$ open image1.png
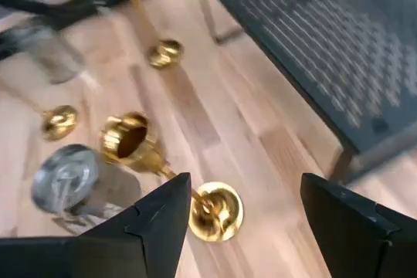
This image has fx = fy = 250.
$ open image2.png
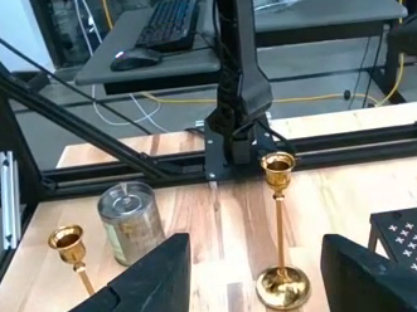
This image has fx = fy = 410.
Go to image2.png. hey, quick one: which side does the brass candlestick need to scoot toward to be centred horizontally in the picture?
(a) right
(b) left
b
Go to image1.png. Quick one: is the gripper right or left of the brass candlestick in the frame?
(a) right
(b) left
a
